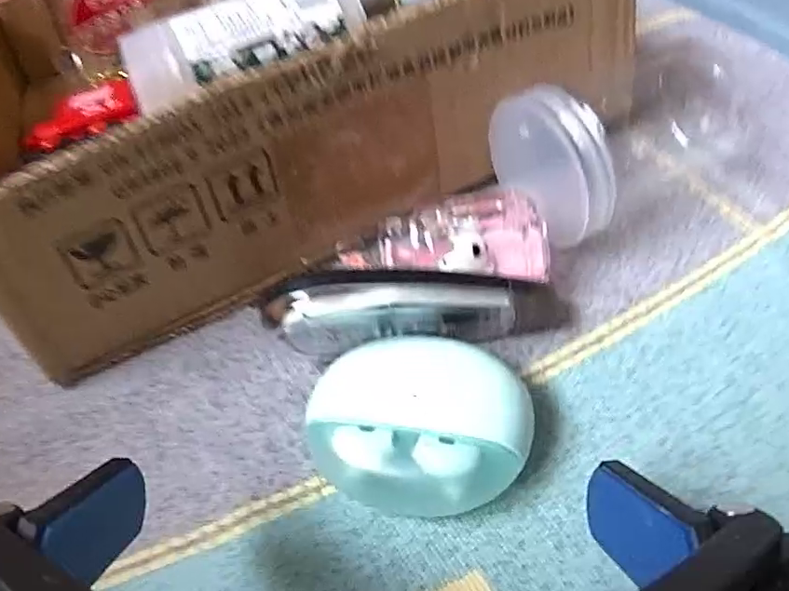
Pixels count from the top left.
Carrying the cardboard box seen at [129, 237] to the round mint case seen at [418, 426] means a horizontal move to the right in the frame.
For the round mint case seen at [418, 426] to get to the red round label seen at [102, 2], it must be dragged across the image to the left.
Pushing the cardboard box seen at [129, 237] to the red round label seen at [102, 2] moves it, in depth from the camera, farther
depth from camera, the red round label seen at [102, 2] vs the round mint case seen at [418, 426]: farther
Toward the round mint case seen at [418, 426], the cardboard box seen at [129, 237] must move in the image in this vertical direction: down.
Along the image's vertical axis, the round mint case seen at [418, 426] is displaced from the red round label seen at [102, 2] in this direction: down.
